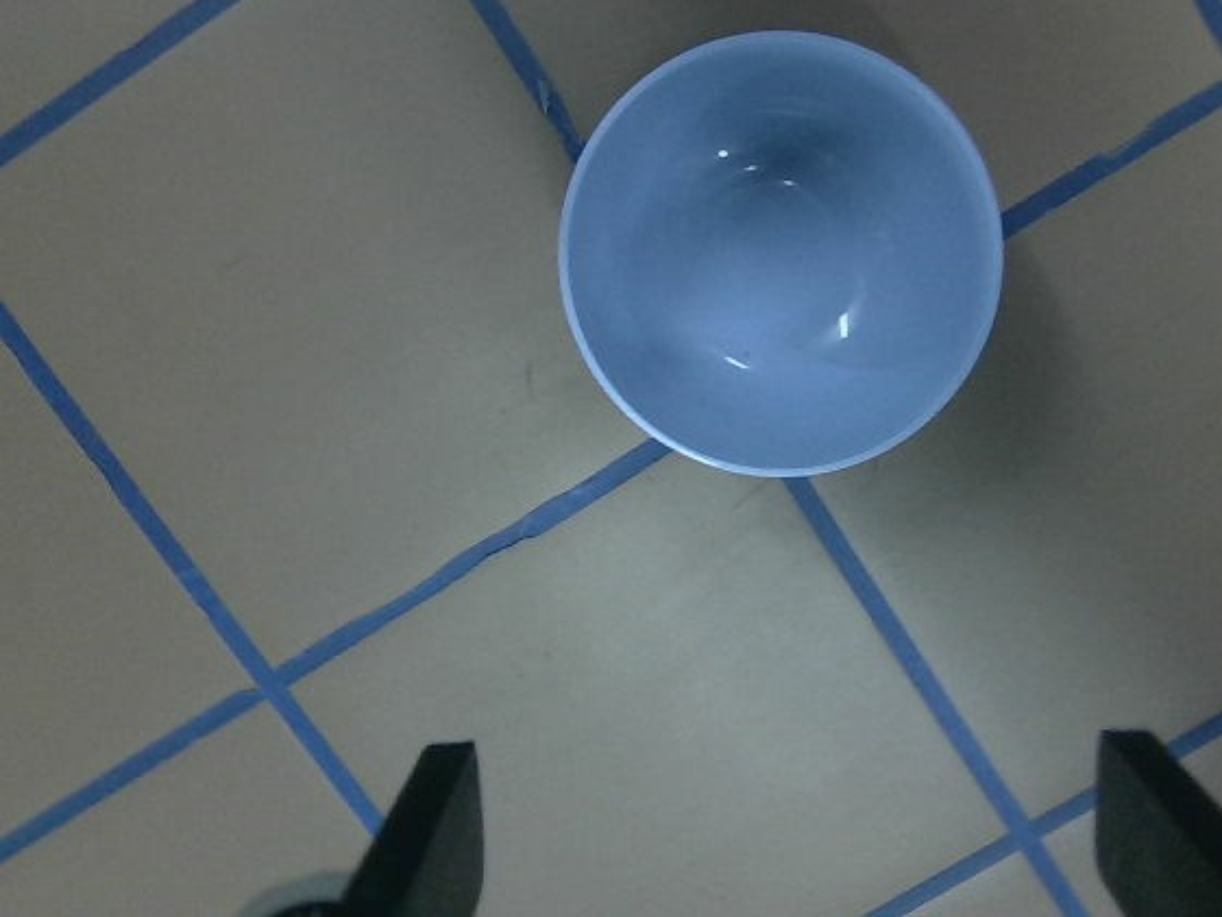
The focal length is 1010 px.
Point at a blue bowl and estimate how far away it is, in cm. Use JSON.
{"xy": [780, 229], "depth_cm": 39.6}
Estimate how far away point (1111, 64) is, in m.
0.40
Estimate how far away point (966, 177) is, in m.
0.34
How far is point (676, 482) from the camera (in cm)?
42.1
